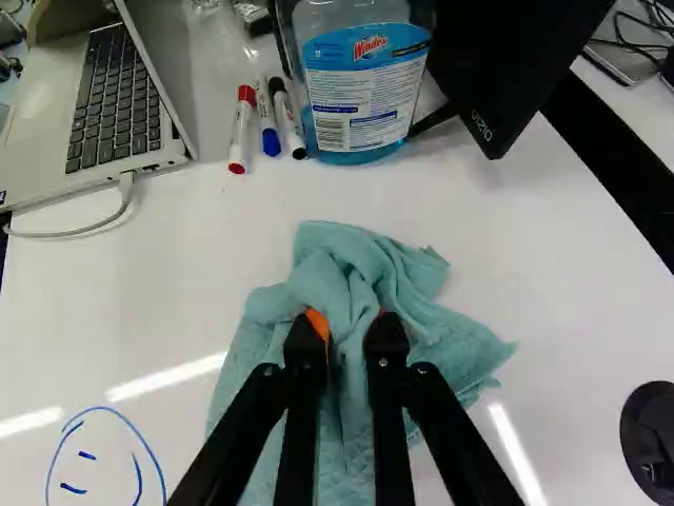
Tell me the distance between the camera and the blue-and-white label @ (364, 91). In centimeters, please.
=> 19.4 centimetres
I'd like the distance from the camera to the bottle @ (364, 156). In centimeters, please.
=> 25.7 centimetres
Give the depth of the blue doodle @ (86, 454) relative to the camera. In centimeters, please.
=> 17.7 centimetres
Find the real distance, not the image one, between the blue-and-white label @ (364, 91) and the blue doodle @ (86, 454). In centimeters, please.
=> 34.4 centimetres
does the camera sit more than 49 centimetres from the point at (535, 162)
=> no
